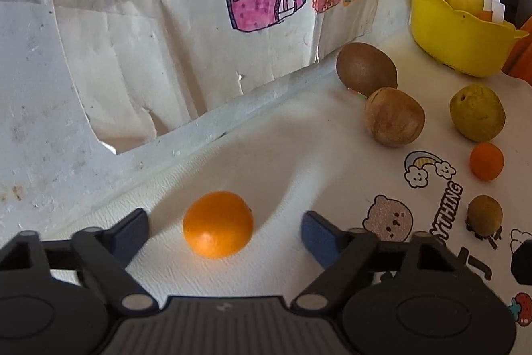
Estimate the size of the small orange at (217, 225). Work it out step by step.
True size ≈ 3.5 cm
Endpoints: (189, 246), (247, 205)
Apparent size = √((247 - 189)² + (246 - 205)²) = 71 px
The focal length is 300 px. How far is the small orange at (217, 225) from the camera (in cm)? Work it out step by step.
Distance = focal length · true size / apparent size = 300 · 3.5 / 71 = 14.8 cm
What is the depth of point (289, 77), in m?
0.244
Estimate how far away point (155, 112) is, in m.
0.144
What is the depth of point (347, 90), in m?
0.271
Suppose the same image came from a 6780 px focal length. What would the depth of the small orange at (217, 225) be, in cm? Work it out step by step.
Distance = focal length · true size / apparent size = 6780 · 3.5 / 71 = 334.2 cm
